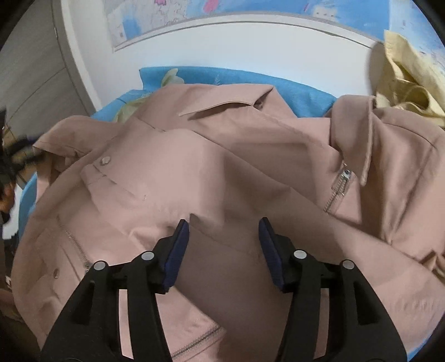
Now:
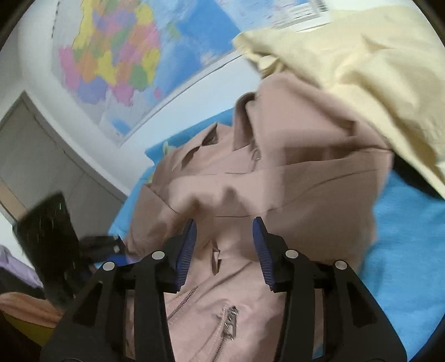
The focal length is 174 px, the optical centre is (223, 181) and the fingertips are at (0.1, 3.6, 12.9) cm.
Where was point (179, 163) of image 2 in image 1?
[194, 111]
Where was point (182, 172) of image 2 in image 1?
[190, 123]
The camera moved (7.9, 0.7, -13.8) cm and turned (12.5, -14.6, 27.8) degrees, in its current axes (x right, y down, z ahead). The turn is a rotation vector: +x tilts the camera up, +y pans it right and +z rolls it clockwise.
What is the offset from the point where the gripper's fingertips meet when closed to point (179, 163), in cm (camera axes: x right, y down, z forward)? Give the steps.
In image 1: (194, 111)
Lens distortion: small
Without the rotation = (194, 111) rotated by (-12.5, 14.6, -27.8) degrees = (219, 162)
Parallax in x = 219 - 179 = 40 px
Pixels from centre = 219 - 223 = -4 px
Depth = (focal length * move right - pixels from centre * move ahead) / parallax = (174 * 7.9 - (-4) * (-13.8)) / 40 = (1374.6 - 55.2) / 40 = 1319.4 / 40 = 33.0 cm
Right of the camera: about -8.7 cm
Down from the camera: about -3.4 cm
Offset = (right, down, depth) - fingertips = (-8.7, -3.4, 33.0) - (0.1, 3.6, 12.9) = (-8.8, -7.0, 20.1) cm
If I closed now, would that point be between the fingertips? no
